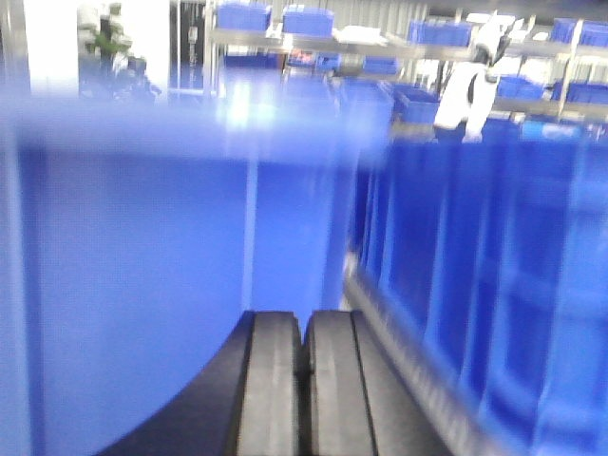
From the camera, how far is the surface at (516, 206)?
27 cm
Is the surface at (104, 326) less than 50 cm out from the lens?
Yes
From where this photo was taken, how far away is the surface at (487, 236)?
30 cm
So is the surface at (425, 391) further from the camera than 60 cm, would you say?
No
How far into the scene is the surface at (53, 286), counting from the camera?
20 cm
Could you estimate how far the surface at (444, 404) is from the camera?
33 cm
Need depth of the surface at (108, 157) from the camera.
19 cm
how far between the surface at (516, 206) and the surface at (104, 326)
22 cm
